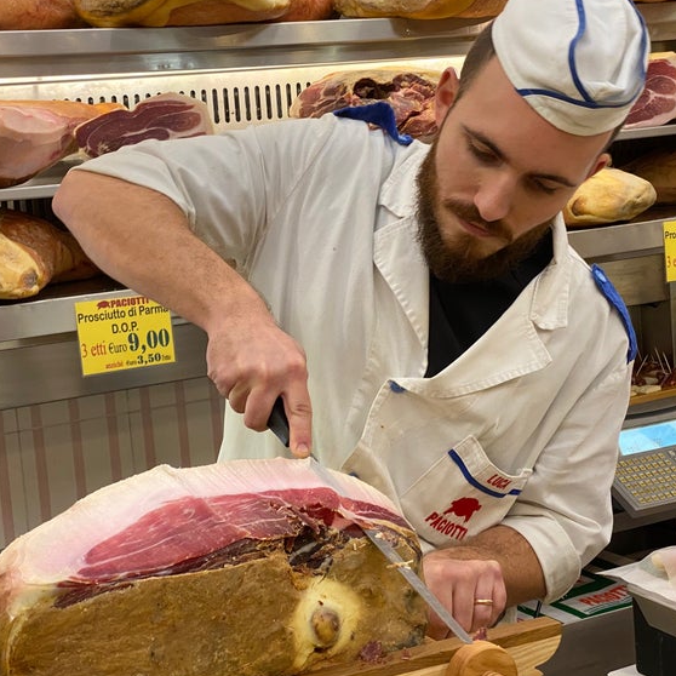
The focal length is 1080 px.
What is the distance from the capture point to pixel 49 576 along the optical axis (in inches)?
36.6

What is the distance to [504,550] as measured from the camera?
1.57m

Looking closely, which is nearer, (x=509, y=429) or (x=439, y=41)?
(x=509, y=429)

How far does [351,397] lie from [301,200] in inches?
12.4

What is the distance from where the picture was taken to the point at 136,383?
2.31 m

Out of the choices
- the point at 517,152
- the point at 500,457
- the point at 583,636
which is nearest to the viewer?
the point at 517,152

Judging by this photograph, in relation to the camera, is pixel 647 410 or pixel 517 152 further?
pixel 647 410

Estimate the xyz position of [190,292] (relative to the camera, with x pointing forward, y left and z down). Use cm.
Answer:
(126, 17, -5)

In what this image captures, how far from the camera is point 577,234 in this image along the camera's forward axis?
2.43 m

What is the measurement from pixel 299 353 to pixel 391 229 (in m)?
0.59

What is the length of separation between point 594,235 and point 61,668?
1815 millimetres

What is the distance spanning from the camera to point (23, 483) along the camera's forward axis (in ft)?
8.27

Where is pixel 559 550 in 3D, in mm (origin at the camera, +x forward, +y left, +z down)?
(1606, -329, 317)

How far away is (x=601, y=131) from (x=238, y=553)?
0.79 metres

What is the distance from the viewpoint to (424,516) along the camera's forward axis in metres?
1.67

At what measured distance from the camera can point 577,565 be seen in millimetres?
1639

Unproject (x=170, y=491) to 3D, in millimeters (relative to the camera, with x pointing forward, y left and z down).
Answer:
(1042, 162, 148)

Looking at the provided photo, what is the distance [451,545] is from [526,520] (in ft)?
0.41

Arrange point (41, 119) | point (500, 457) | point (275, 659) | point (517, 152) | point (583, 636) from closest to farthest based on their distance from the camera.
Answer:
point (275, 659) < point (517, 152) < point (500, 457) < point (41, 119) < point (583, 636)

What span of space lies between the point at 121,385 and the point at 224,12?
0.80 m

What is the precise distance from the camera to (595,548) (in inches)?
67.3

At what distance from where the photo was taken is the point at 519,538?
1.61m
